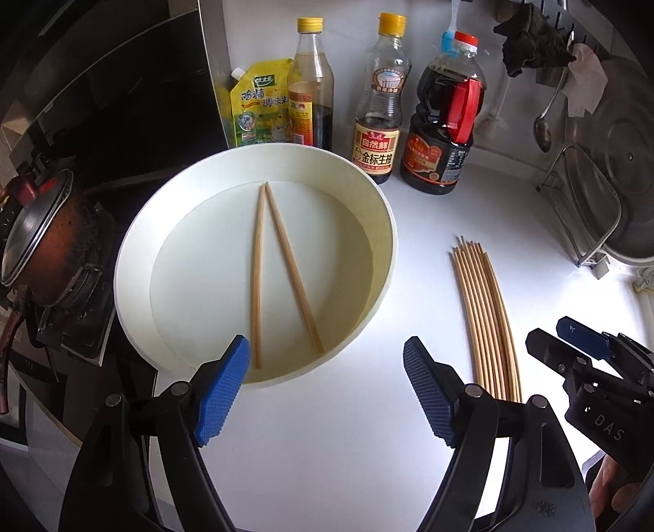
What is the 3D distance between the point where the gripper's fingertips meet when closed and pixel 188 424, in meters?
0.084

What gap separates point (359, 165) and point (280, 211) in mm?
139

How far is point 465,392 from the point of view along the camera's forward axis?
0.070 m

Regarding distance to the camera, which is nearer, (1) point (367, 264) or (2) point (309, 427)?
(2) point (309, 427)

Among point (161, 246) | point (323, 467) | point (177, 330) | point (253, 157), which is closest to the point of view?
point (323, 467)

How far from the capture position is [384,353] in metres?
0.238

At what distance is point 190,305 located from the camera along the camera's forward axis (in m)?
0.233

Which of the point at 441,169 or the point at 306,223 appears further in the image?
the point at 441,169

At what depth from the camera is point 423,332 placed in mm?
249

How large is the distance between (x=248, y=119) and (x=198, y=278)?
0.295 metres

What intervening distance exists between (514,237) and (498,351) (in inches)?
8.24

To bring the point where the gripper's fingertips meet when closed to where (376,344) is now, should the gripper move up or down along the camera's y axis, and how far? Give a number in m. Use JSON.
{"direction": "down", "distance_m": 0.037}

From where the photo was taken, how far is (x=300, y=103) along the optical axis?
0.276 metres

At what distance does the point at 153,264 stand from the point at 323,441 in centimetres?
27.6

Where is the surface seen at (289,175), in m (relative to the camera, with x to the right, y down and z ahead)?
(-0.052, -0.133, 0.321)

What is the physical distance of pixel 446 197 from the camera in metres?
0.362

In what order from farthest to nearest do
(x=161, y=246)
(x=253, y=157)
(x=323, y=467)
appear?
1. (x=253, y=157)
2. (x=161, y=246)
3. (x=323, y=467)

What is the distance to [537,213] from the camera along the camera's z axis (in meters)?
0.362

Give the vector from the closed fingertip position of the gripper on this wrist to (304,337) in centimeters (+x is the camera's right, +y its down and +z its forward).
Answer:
(-2.0, 2.3, 8.9)

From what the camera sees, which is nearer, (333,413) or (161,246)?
(333,413)

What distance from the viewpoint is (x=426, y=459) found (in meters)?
0.179

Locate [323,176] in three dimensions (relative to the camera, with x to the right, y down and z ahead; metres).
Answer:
(-0.004, -0.123, 0.301)

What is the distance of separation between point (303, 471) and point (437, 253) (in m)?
0.294

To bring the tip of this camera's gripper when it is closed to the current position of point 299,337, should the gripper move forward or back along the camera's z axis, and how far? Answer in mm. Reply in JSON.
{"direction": "forward", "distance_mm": 89}

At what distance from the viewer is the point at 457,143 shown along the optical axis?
0.276 m

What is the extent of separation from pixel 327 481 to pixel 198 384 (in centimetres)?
18.4

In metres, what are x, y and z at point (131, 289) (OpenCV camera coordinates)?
(-0.204, 0.017, 0.203)
